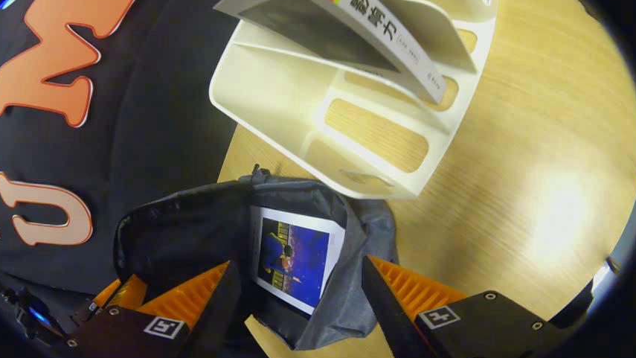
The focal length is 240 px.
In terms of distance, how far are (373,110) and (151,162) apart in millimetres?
518

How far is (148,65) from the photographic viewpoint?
1.086 feet

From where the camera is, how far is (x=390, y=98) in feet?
0.874

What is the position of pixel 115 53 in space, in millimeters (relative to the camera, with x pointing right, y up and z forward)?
(-377, 268, 262)

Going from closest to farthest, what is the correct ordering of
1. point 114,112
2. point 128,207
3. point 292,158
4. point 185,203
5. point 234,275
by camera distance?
point 234,275
point 292,158
point 185,203
point 114,112
point 128,207

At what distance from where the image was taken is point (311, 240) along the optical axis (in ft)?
0.909

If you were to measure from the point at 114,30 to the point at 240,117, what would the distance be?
382mm

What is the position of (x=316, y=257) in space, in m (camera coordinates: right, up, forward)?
(0.000, -0.106, 0.268)

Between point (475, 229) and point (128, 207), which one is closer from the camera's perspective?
point (475, 229)

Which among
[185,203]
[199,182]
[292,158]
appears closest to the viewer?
[292,158]

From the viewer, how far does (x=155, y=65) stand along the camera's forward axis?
1.123 feet

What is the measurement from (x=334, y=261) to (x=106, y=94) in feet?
1.715

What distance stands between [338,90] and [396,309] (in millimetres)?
315

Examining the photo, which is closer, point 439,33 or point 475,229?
point 439,33

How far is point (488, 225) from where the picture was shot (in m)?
0.181

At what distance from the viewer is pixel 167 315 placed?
72mm

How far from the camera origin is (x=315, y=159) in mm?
201

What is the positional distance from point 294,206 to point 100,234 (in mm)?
533

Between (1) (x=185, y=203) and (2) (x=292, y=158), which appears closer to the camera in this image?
(2) (x=292, y=158)

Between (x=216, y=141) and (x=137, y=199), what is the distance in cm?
27.7

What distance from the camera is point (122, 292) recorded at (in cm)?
14.5

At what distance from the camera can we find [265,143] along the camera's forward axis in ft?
1.556

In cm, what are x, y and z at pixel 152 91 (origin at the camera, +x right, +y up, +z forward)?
(-34.2, 20.6, 37.3)
